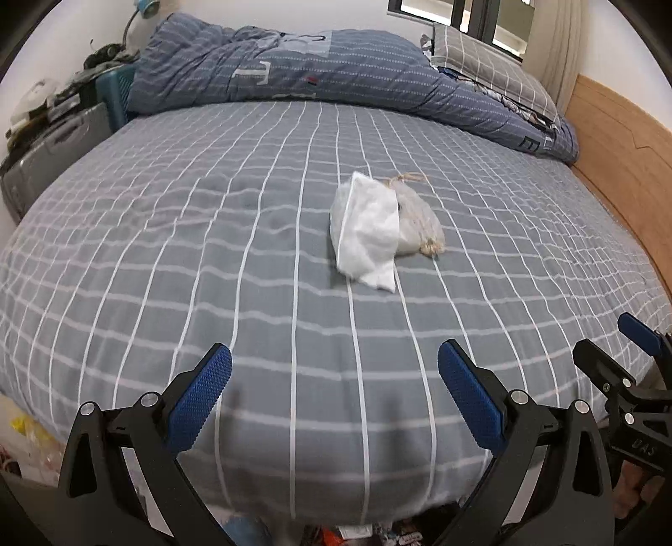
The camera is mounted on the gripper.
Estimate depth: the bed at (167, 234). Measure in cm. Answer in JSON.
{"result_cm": 24.0}
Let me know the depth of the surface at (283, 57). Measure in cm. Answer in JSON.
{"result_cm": 59.6}
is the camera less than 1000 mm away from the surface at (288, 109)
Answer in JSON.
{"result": true}
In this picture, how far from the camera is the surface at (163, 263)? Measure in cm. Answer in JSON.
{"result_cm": 21.1}
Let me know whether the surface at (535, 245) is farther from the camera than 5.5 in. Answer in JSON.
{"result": true}
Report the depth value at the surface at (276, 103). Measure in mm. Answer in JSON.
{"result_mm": 693}
